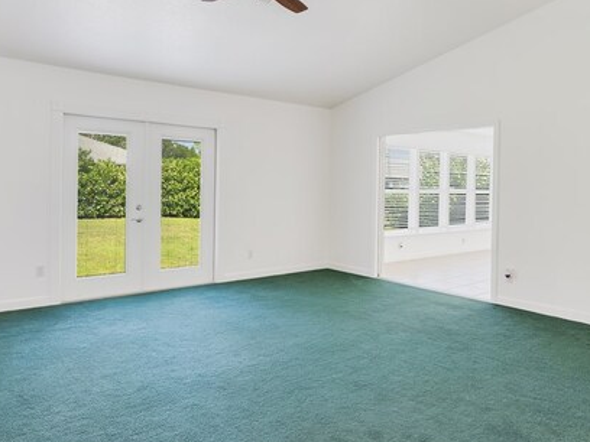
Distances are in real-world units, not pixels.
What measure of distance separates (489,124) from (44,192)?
491 cm

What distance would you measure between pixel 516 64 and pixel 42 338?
5278mm

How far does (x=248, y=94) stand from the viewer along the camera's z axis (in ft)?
21.5

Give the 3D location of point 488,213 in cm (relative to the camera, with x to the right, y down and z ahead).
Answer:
(424, -18, 1036)

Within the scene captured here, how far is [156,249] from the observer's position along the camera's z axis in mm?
6099

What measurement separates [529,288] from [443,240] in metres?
4.20

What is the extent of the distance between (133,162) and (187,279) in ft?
5.30

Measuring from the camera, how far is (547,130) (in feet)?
15.8

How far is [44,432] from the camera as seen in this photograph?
2753 millimetres

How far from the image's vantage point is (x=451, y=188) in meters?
9.41

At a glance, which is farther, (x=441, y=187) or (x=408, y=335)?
(x=441, y=187)

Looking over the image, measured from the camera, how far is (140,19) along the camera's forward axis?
4312 millimetres

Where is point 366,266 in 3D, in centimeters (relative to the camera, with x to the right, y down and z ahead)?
(104, 65, 700)

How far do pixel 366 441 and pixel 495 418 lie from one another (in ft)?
2.61

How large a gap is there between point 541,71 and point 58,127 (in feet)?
16.8

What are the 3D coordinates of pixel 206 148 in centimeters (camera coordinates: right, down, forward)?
(-115, -97, 641)

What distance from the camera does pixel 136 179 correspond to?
19.3 ft

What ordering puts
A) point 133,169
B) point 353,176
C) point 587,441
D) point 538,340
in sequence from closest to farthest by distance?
point 587,441 < point 538,340 < point 133,169 < point 353,176

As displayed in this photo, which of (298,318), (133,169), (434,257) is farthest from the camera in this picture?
(434,257)

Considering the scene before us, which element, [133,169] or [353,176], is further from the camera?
[353,176]

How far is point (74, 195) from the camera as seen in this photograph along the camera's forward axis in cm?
546

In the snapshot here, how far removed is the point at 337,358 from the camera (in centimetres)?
375

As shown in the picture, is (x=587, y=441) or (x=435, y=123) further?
(x=435, y=123)
